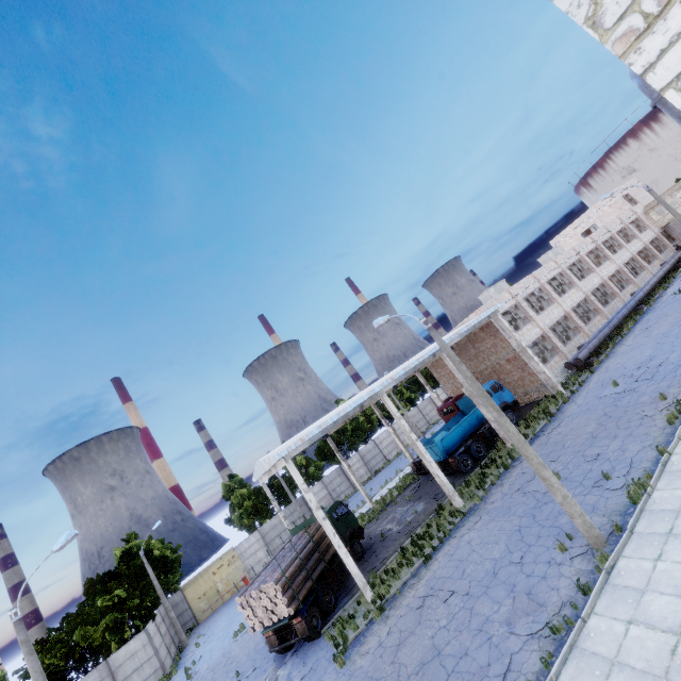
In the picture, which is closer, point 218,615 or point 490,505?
point 490,505

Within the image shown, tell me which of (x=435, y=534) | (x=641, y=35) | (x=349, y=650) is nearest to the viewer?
(x=641, y=35)

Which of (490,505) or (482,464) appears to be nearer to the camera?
(490,505)

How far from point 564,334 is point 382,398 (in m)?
31.9

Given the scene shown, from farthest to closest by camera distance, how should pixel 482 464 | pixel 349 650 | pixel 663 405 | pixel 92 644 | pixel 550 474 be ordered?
pixel 92 644, pixel 482 464, pixel 663 405, pixel 349 650, pixel 550 474

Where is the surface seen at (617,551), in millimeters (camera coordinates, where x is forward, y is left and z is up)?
(9828, -8001, -6097)

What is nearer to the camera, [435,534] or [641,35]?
[641,35]

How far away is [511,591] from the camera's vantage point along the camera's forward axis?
36.9 feet

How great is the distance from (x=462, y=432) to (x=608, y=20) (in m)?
24.5

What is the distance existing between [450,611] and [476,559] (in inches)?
101

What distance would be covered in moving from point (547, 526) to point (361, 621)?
9.25 meters

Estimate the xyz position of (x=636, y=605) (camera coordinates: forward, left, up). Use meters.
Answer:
(8.22, -7.15, -6.41)

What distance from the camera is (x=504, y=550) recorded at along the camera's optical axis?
1337 cm

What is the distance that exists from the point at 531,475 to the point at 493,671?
10.2 metres

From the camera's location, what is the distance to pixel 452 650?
10.6 m

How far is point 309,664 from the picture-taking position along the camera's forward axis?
48.7 ft

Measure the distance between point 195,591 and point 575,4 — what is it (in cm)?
4597

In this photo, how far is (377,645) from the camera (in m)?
13.2

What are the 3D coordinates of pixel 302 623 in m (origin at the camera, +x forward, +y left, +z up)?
(16.23, 1.80, -13.47)

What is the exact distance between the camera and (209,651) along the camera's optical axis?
975 inches

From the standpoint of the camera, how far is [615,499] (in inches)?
472

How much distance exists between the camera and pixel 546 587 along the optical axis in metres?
10.4

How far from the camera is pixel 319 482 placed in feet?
141
